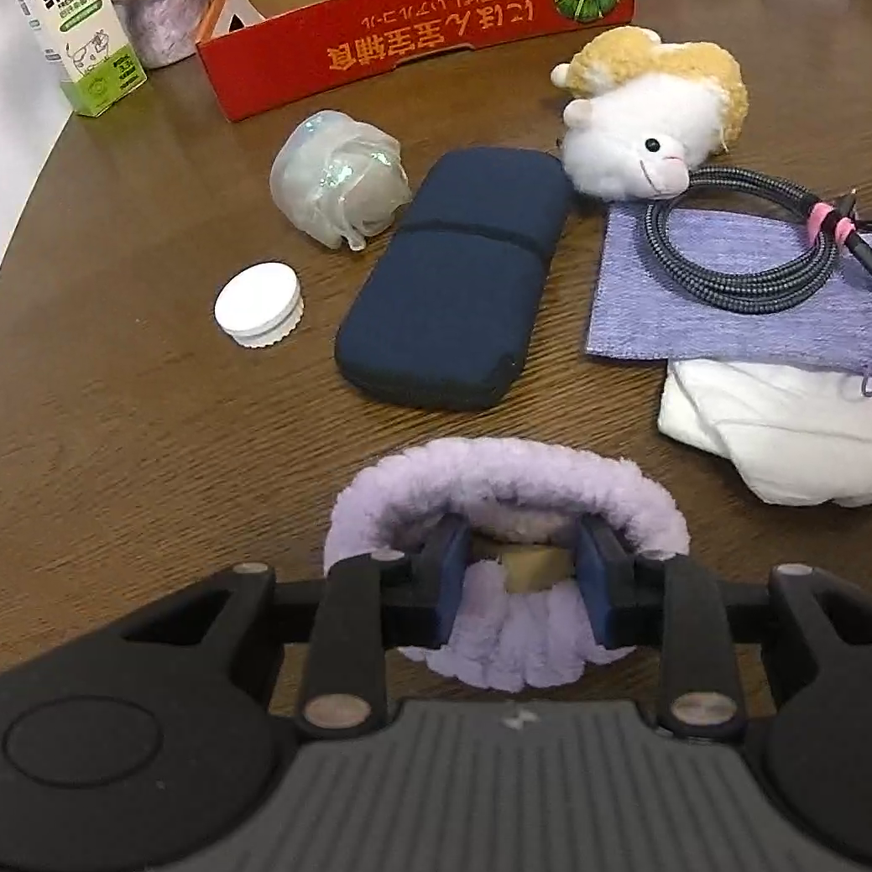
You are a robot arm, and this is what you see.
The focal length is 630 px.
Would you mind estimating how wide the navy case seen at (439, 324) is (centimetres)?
Approximately 6.8cm

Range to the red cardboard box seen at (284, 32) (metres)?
Approximately 0.369m

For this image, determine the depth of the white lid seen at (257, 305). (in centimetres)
Approximately 26.2cm

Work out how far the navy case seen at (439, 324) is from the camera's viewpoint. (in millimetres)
Approximately 230mm

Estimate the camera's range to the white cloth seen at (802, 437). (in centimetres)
Approximately 20.0cm

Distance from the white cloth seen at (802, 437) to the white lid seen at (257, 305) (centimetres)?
Approximately 23.0cm

